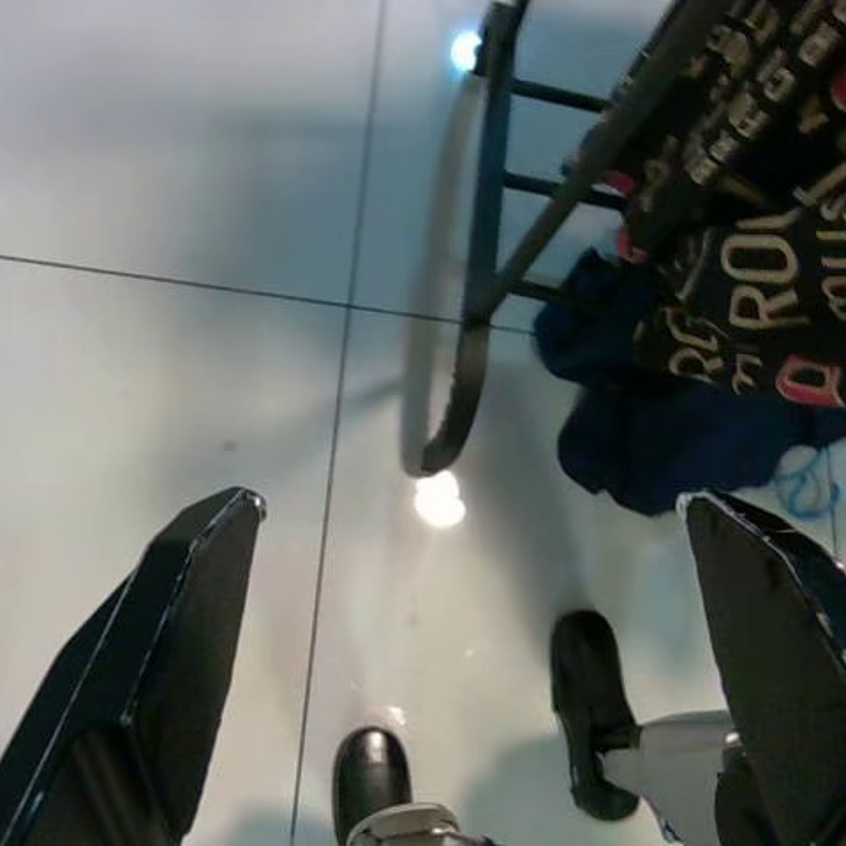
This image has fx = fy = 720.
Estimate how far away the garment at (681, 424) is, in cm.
73.8
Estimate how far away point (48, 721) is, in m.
0.067
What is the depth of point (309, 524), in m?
0.626
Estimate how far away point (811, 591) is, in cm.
7.9
